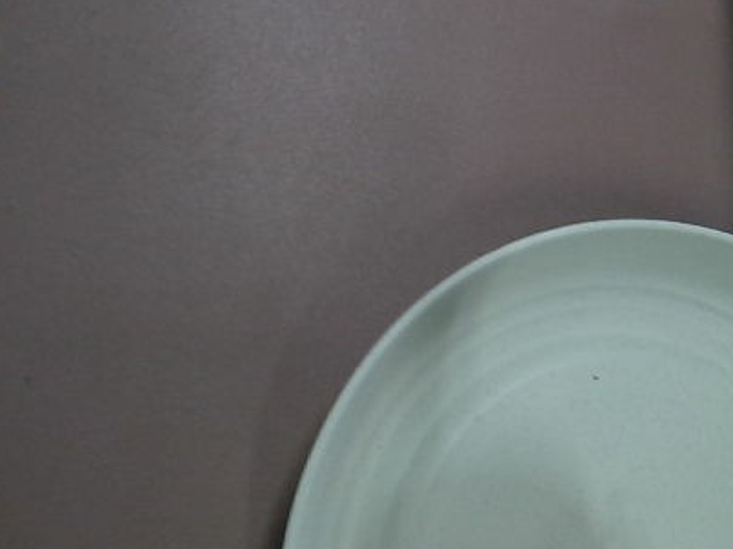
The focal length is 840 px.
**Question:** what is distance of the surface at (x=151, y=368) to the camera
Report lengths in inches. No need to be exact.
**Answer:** 11in

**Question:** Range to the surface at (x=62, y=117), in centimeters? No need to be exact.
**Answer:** 28cm

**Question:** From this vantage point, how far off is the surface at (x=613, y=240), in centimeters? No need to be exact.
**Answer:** 29cm

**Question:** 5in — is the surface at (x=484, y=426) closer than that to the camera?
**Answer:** no

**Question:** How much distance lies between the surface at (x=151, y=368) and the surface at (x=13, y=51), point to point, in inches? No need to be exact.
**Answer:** 5in

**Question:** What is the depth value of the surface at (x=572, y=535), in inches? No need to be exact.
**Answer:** 11in

